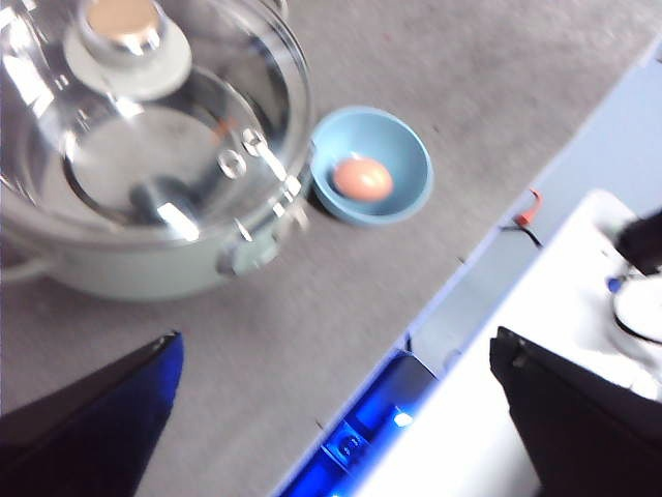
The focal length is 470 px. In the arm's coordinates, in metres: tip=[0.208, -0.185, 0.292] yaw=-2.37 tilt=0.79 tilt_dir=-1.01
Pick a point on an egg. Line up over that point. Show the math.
Egg: pixel (362, 178)
Going straight down, the gripper lands at: (267, 416)
Error right in the image ~ 0.075 m
Error up in the image ~ 0.215 m
Image right, in the arm's axes = (cos(yaw), sin(yaw)) = (cos(-2.37), sin(-2.37)) = (-0.717, -0.697)
Image up, in the arm's axes = (-sin(yaw), cos(yaw)) = (0.697, -0.717)
Move = error right * image right + error up * image up = 0.075 * (-0.717, -0.697) + 0.215 * (0.697, -0.717) = (0.096, -0.206) m
Goal = tip + move = (0.208, -0.185) + (0.096, -0.206) = (0.304, -0.391) m
Length of the move = sqrt(0.096**2 + (-0.206)**2) = 0.227 m
Lined up before moving (within 0.02 m)? 0.227 >= 0.02, so no
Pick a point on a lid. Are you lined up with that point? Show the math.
Lid: pixel (155, 121)
Going straight down, the gripper lands at: (267, 416)
Error right in the image ~ -0.114 m
Error up in the image ~ 0.237 m
Image right, in the arm's axes = (cos(yaw), sin(yaw)) = (cos(-2.37), sin(-2.37)) = (-0.717, -0.697)
Image up, in the arm's axes = (-sin(yaw), cos(yaw)) = (0.697, -0.717)
Move = error right * image right + error up * image up = -0.114 * (-0.717, -0.697) + 0.237 * (0.697, -0.717) = (0.247, -0.090) m
Goal = tip + move = (0.208, -0.185) + (0.247, -0.090) = (0.455, -0.275) m
Length of the move = sqrt(0.247**2 + (-0.090)**2) = 0.263 m
Lined up (within 0.02 m)? 0.263 >= 0.02, so no
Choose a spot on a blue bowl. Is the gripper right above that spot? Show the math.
Blue bowl: pixel (353, 132)
Going straight down, the gripper lands at: (267, 416)
Error right in the image ~ 0.065 m
Error up in the image ~ 0.260 m
Image right, in the arm's axes = (cos(yaw), sin(yaw)) = (cos(-2.37), sin(-2.37)) = (-0.717, -0.697)
Image up, in the arm's axes = (-sin(yaw), cos(yaw)) = (0.697, -0.717)
Move = error right * image right + error up * image up = 0.065 * (-0.717, -0.697) + 0.260 * (0.697, -0.717) = (0.135, -0.232) m
Goal = tip + move = (0.208, -0.185) + (0.135, -0.232) = (0.343, -0.417) m
Length of the move = sqrt(0.135**2 + (-0.232)**2) = 0.268 m
Lined up (within 0.02 m)? 0.268 >= 0.02, so no
